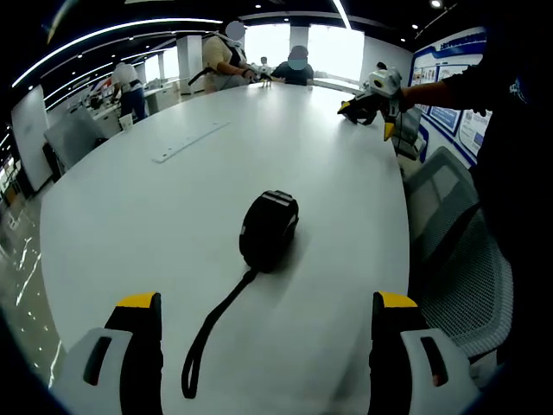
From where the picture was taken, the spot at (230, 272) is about 22.4 cm away.
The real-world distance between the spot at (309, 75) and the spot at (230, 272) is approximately 212.3 cm.
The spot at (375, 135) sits 62.9 cm from the camera.
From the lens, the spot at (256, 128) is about 56.0 cm away.
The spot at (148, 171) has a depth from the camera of 38.3 cm.
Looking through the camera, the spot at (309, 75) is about 158.5 cm away.
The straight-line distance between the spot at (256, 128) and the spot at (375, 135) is 49.1 cm.
